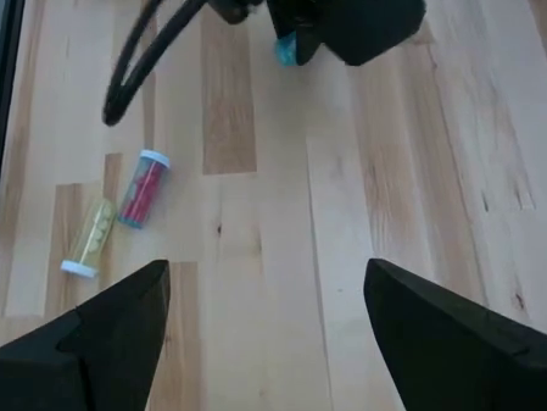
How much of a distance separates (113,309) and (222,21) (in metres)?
0.373

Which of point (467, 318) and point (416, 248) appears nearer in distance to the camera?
point (467, 318)

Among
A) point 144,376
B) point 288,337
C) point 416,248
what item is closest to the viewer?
point 144,376

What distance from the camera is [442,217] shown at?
0.329 m

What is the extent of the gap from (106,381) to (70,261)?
258mm

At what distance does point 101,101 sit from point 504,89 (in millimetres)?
361

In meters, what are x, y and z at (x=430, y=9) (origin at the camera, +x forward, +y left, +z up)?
(0.392, -0.147, 0.186)

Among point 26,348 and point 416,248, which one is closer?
point 26,348

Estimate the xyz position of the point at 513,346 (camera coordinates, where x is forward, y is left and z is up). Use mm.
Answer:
(65, -37, -22)

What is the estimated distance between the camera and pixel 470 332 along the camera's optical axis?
0.070 meters

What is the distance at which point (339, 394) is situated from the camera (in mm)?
287

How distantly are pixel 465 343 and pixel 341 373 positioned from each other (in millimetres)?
242

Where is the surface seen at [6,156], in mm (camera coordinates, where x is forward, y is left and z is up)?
(338, 244, 45)

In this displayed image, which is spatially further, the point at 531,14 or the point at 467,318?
the point at 531,14

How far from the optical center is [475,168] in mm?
343

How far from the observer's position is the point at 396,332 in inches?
3.63

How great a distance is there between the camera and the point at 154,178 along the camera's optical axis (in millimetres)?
319

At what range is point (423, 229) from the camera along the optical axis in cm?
32.6

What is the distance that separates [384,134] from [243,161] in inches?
4.85

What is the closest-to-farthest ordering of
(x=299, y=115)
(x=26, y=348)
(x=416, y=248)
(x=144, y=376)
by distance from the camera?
1. (x=26, y=348)
2. (x=144, y=376)
3. (x=416, y=248)
4. (x=299, y=115)

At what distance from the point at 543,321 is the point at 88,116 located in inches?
15.98

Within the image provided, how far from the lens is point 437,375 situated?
7.8 centimetres

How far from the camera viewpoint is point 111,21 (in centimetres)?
38.4
